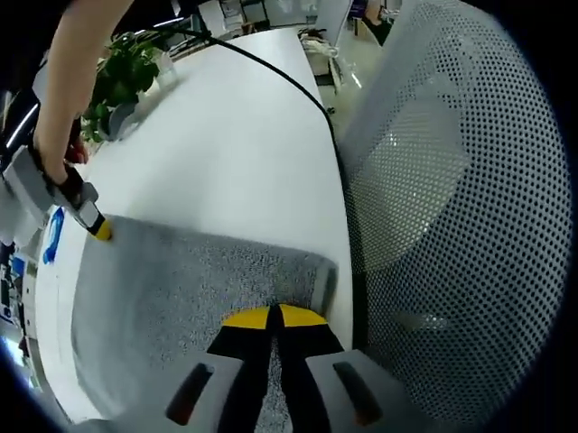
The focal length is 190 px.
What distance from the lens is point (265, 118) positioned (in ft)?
0.737

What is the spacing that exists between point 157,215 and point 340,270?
193 millimetres

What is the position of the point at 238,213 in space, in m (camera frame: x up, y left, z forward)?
(0.005, 0.039, 0.163)

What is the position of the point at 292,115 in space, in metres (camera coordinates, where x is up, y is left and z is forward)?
(0.132, -0.011, 0.219)

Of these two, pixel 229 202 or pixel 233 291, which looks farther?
pixel 229 202

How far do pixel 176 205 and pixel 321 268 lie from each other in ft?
0.521

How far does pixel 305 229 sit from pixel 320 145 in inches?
3.75

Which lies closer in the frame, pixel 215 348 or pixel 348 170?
pixel 215 348

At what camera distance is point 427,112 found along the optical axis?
87 millimetres

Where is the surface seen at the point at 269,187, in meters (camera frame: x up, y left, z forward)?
(0.029, 0.012, 0.171)

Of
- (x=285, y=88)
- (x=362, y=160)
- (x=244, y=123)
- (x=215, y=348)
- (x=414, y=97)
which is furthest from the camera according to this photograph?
(x=285, y=88)

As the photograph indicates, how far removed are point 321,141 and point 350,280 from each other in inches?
5.60

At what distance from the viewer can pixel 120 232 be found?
0.171m

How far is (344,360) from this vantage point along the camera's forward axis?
0.054 metres

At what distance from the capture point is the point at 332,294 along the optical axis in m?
0.119

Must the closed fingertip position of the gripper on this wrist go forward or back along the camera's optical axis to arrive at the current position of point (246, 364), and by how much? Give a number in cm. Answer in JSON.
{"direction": "back", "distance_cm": 7.0}

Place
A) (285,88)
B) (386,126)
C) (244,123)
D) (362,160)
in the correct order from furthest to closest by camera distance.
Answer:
(285,88) → (244,123) → (362,160) → (386,126)

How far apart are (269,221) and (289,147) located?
87 mm

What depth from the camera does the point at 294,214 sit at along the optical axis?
0.506 ft

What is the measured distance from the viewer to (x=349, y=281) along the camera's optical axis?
4.83 inches

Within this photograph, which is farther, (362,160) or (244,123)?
(244,123)

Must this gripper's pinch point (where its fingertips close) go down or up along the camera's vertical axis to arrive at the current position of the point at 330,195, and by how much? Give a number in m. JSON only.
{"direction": "up", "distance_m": 0.071}

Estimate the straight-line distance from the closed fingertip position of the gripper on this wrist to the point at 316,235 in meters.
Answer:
0.051

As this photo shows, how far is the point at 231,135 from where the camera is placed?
0.219 m

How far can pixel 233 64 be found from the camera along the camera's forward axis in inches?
16.15

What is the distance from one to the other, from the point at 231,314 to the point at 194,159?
0.184 meters

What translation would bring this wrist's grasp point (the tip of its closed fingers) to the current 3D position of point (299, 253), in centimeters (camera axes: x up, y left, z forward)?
(2.8, -1.3, 0.3)
